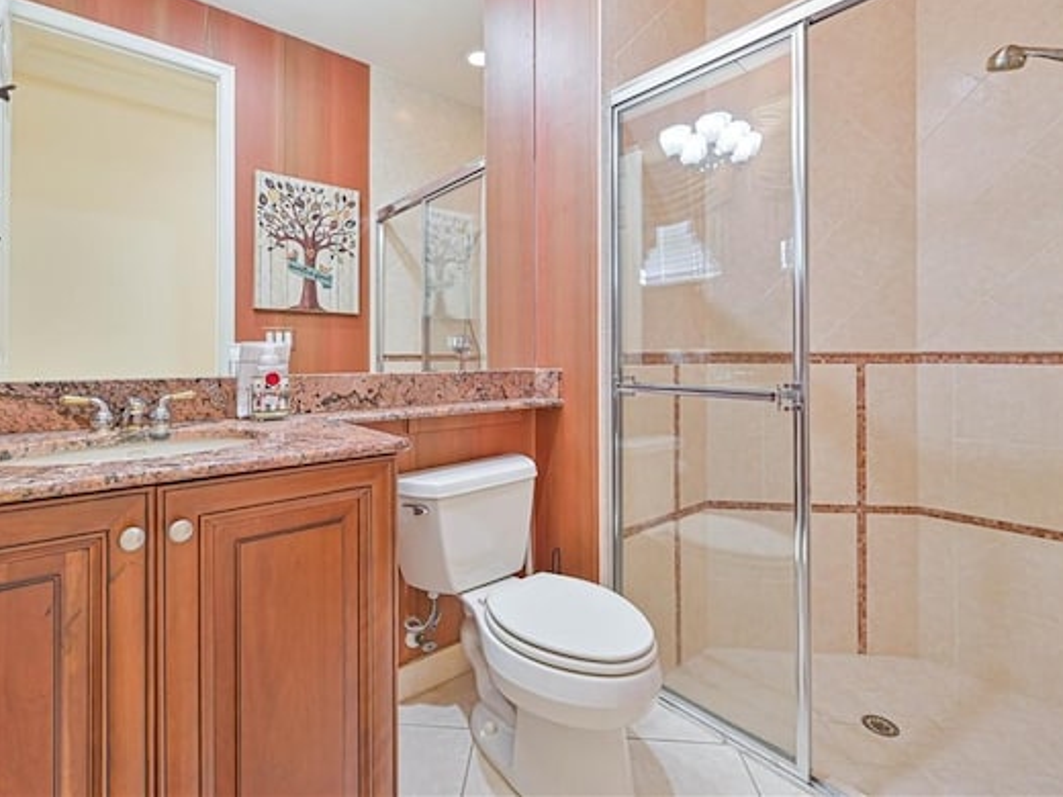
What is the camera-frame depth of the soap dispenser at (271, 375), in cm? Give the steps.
Edges: (269, 342), (269, 418)
Actual span across the view ≈ 17.9 cm
Span in the image = 418 − 342 = 76 px
Focal length ≈ 550 px
Depth = focal length × actual span ÷ span in the image = 550 × 17.9 ÷ 76 = 129.5 cm
